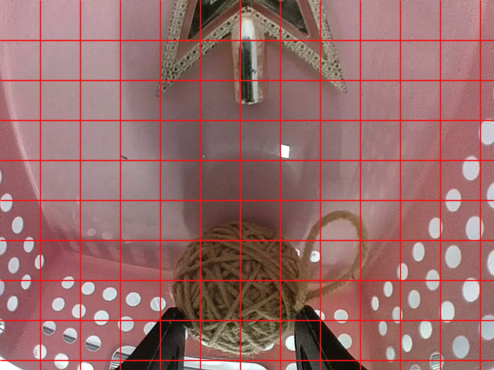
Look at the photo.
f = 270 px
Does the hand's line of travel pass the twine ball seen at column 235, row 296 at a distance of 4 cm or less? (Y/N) Y
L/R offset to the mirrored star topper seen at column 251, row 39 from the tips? right 0.4 cm
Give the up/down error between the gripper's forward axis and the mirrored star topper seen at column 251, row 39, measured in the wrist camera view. up 9.5 cm
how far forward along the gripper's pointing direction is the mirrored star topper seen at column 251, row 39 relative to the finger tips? approximately 2.0 cm
